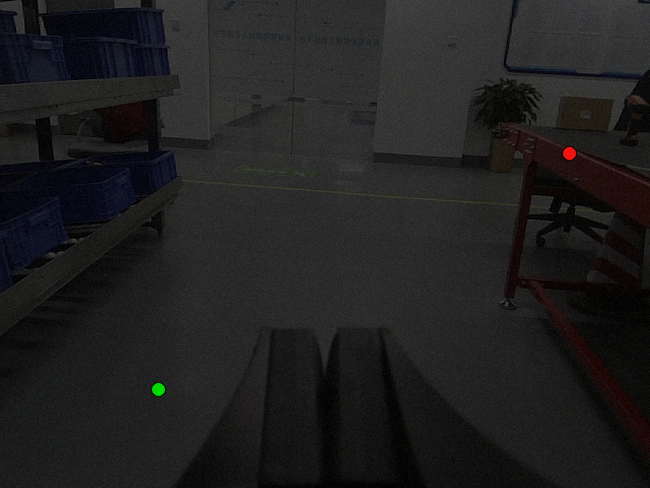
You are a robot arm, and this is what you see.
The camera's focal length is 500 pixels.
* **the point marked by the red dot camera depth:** 1.71 meters
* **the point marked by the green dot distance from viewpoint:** 1.61 meters
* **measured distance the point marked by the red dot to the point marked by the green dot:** 1.57 meters
